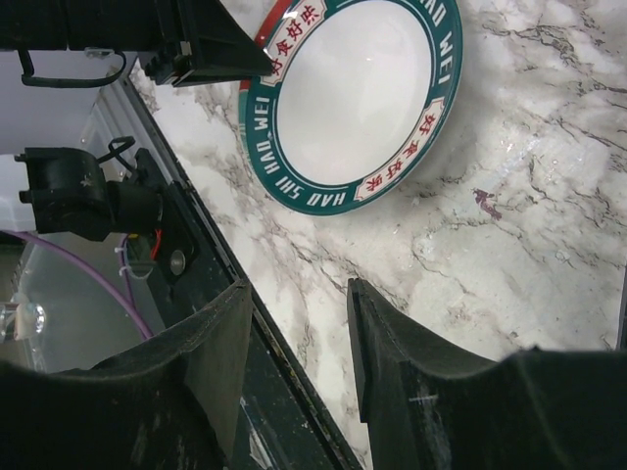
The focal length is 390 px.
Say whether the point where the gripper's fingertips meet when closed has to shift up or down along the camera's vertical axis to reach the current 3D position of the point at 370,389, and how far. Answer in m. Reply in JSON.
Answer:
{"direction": "down", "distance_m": 0.021}

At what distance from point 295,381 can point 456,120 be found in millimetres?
259

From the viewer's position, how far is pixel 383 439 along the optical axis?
8.3cm

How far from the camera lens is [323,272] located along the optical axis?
33.6cm

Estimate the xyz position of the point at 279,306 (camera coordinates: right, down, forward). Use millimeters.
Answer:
(-35, 66, 366)

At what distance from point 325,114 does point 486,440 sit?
30.9 cm

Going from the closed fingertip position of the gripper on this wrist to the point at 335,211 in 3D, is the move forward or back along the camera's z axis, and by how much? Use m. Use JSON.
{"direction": "forward", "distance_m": 0.140}

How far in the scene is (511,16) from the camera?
0.830 ft

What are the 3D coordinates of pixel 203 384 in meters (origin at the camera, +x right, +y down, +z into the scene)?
(-0.026, 0.033, 0.087)

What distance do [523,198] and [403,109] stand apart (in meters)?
0.103

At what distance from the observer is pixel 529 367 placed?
0.033 m

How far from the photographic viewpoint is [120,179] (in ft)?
1.862

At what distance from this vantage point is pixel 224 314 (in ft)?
0.347

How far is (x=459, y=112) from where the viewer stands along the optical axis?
0.889 feet

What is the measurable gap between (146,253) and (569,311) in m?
0.480

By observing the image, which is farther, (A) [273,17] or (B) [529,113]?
(A) [273,17]

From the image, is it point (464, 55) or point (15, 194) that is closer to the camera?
point (464, 55)

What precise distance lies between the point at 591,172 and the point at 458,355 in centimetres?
20.7

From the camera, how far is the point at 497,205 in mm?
252

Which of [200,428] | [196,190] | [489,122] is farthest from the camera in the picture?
[196,190]

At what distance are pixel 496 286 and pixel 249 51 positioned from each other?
0.277m

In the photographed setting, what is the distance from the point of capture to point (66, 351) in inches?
26.16

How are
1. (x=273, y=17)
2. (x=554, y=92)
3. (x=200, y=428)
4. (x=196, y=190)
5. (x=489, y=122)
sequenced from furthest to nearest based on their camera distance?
1. (x=196, y=190)
2. (x=273, y=17)
3. (x=489, y=122)
4. (x=554, y=92)
5. (x=200, y=428)

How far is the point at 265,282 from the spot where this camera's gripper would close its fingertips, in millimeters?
236

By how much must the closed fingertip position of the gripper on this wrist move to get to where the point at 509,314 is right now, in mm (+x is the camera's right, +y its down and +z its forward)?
(129, 30, 95)

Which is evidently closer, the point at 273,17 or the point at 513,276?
the point at 513,276

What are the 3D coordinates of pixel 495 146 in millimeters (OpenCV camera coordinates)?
(119, -61, 255)
